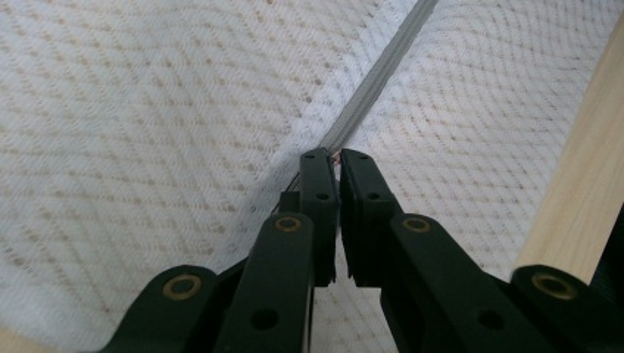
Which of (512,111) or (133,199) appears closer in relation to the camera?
(133,199)

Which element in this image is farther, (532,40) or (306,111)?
(532,40)

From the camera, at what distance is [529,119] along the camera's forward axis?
0.14m

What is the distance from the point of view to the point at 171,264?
0.11 meters

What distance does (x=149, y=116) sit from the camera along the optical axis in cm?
11.0

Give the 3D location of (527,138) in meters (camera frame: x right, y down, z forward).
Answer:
(0.097, -0.017, 0.143)

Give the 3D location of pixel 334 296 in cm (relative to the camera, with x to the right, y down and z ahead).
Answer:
(0.8, 4.3, 11.5)

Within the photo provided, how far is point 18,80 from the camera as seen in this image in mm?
102

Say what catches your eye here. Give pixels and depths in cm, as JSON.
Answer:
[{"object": "zipper", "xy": [376, 78], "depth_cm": 12.6}]

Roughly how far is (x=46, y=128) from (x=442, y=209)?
144 millimetres

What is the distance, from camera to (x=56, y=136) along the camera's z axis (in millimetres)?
103

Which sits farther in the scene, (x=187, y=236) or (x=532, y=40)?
(x=532, y=40)

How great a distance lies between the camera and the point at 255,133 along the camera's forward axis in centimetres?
11.6

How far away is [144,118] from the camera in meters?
0.11

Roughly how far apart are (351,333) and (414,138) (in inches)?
3.09

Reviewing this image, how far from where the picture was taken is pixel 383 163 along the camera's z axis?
0.12 metres

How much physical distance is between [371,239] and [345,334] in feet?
0.21

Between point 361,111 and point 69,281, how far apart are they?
110 millimetres
